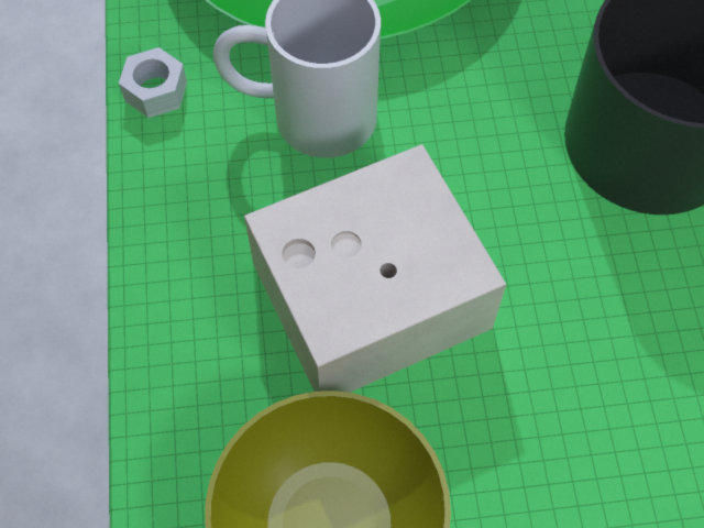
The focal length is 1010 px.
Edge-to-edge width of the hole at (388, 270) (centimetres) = 1.0
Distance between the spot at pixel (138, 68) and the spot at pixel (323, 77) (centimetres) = 15.8
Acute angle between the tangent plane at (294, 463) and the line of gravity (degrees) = 53
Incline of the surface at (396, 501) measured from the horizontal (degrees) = 38
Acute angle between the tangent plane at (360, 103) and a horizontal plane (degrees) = 90
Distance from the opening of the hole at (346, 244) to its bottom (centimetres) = 0.3
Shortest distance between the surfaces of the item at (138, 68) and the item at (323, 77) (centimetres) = 3.6
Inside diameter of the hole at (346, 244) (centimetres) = 1.7
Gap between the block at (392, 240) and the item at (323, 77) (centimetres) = 4.9
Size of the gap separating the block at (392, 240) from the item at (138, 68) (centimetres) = 13.1
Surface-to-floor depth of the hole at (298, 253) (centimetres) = 0.6
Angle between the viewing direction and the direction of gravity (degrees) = 27
